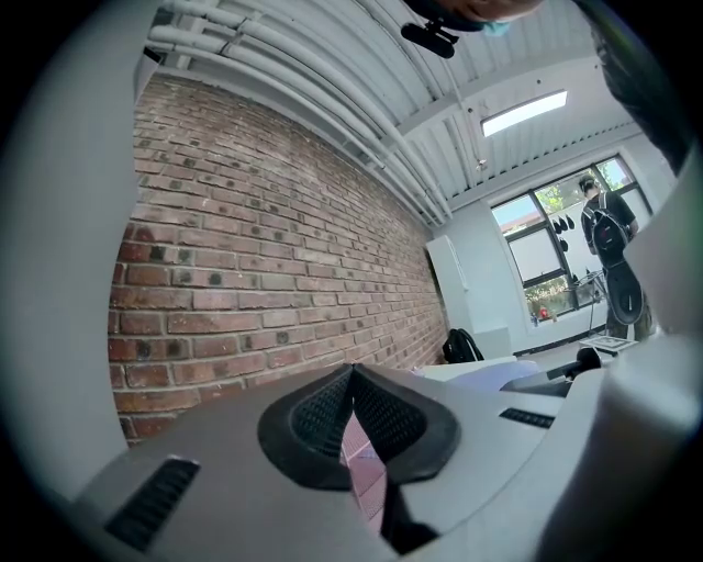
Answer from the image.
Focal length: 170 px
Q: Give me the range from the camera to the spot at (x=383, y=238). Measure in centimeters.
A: 119.6 cm
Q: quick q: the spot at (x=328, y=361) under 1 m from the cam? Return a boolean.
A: True
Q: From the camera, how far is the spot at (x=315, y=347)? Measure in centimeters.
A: 53.7 cm
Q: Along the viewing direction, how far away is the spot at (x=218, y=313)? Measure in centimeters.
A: 35.6 cm
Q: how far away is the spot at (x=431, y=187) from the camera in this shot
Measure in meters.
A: 1.796 m
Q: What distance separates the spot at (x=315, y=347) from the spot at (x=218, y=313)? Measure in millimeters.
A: 320 mm
